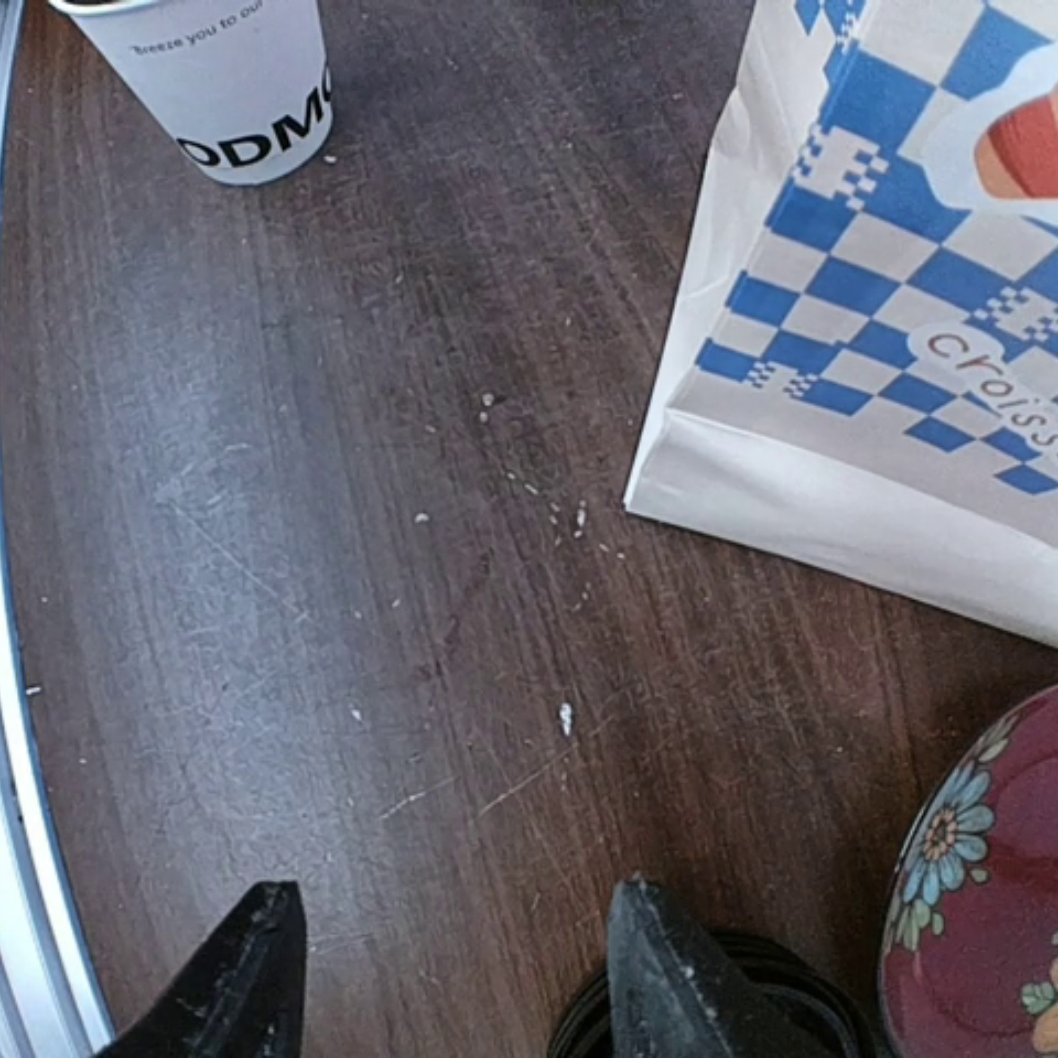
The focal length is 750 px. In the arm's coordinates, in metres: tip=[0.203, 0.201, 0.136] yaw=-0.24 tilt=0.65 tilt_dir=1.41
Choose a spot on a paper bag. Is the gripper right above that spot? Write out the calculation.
Paper bag: pixel (895, 397)
Where the gripper would land: (481, 804)
Gap right in the picture ≈ 0.079 m
Gap up in the picture ≈ 0.079 m
Picture right, in the arm's axes = (cos(yaw), sin(yaw)) = (cos(-0.24), sin(-0.24)) = (0.971, -0.238)
Picture up, in the arm's axes = (-sin(yaw), cos(yaw)) = (0.238, 0.971)
Move = gap right × picture right + gap up × picture up = 0.079 × (0.971, -0.238) + 0.079 × (0.238, 0.971) = (0.096, 0.058) m
Target = tip + move = (0.203, 0.201) + (0.096, 0.058) = (0.299, 0.259) m
Distance to move = √(0.096² + 0.058²) = 0.112 m
Lined up (within 0.02 m)? 0.112 ≥ 0.02, so no
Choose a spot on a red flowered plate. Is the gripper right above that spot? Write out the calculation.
Red flowered plate: pixel (1012, 913)
Where the gripper would land: (481, 804)
Gap right in the picture ≈ 0.186 m
Gap up in the picture ≈ -0.061 m
Picture right, in the arm's axes = (cos(yaw), sin(yaw)) = (cos(-0.24), sin(-0.24)) = (0.971, -0.238)
Picture up, in the arm's axes = (-sin(yaw), cos(yaw)) = (0.238, 0.971)
Move = gap right × picture right + gap up × picture up = 0.186 × (0.971, -0.238) + (-0.061) × (0.238, 0.971) = (0.166, -0.103) m
Target = tip + move = (0.203, 0.201) + (0.166, -0.103) = (0.369, 0.098) m
Distance to move = √(0.166² + (-0.103)²) = 0.195 m
Lined up (within 0.02 m)? 0.195 ≥ 0.02, so no
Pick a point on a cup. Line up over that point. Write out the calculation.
Cup: pixel (228, 76)
Where the gripper would land: (481, 804)
Gap right in the picture ≈ -0.071 m
Gap up in the picture ≈ 0.219 m
Picture right, in the arm's axes = (cos(yaw), sin(yaw)) = (cos(-0.24), sin(-0.24)) = (0.971, -0.238)
Picture up, in the arm's axes = (-sin(yaw), cos(yaw)) = (0.238, 0.971)
Move = gap right × picture right + gap up × picture up = -0.071 × (0.971, -0.238) + 0.219 × (0.238, 0.971) = (-0.017, 0.230) m
Target = tip + move = (0.203, 0.201) + (-0.017, 0.230) = (0.186, 0.431) m
Distance to move = √((-0.017)² + 0.230²) = 0.231 m
Lined up before moving (within 0.02 m)? 0.231 ≥ 0.02, so no
